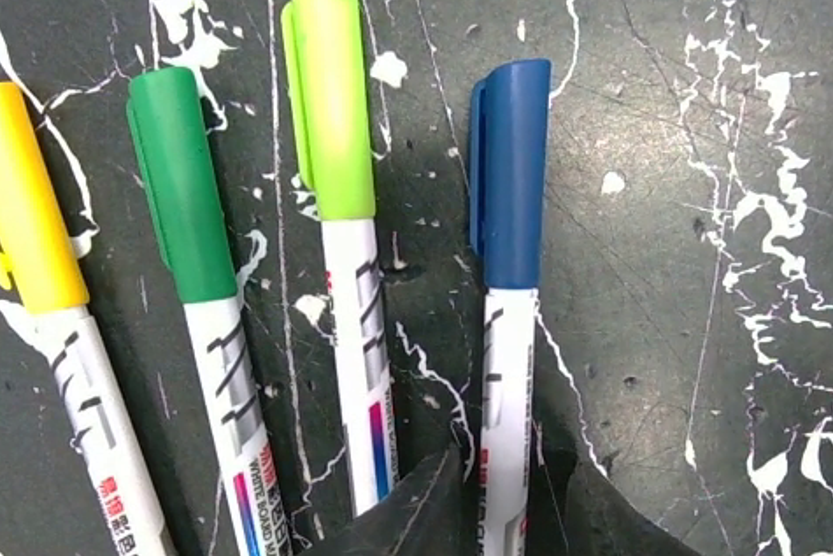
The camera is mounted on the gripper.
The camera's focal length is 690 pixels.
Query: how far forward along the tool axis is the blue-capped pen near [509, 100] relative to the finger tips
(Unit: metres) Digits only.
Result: 0.037
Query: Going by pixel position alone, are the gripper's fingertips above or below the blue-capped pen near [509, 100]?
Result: below
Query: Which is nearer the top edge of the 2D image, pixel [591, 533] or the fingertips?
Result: the fingertips
